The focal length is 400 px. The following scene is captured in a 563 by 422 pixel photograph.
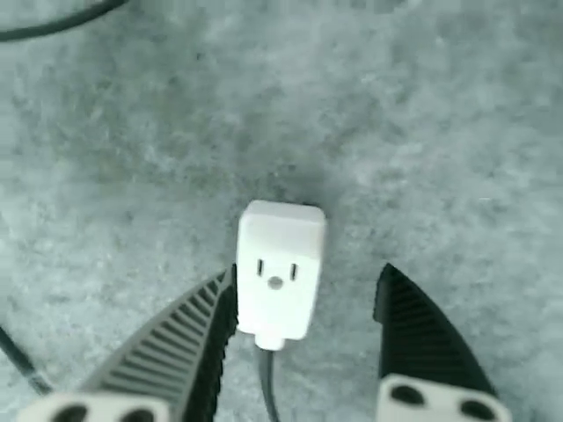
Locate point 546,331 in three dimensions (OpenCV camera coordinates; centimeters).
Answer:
(11.0, 4.9, 16.3)

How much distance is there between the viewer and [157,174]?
151mm

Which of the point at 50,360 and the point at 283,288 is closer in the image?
the point at 283,288

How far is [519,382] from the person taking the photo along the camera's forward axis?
6.84 inches

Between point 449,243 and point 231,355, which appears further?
point 231,355

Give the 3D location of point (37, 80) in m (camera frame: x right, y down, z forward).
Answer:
(-0.085, -0.047, 0.141)

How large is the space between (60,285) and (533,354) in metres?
0.205

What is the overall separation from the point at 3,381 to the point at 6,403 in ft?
0.054

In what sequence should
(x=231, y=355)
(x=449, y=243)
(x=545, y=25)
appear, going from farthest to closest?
1. (x=231, y=355)
2. (x=449, y=243)
3. (x=545, y=25)

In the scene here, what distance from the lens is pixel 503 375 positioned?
0.567 ft

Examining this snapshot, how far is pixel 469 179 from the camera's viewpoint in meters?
0.142

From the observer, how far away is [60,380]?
0.649 ft

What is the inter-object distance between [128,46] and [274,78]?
0.164ft

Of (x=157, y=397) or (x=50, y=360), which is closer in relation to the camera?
(x=157, y=397)

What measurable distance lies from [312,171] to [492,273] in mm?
81

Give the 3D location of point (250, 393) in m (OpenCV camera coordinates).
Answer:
(-0.014, 0.086, 0.190)

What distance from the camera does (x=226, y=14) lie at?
5.02 inches

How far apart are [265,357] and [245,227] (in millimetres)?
78

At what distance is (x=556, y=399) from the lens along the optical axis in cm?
17.5

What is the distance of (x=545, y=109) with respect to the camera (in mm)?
131

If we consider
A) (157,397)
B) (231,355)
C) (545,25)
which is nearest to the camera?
(157,397)

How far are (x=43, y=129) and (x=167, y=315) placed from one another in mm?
94

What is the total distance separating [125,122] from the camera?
0.144m
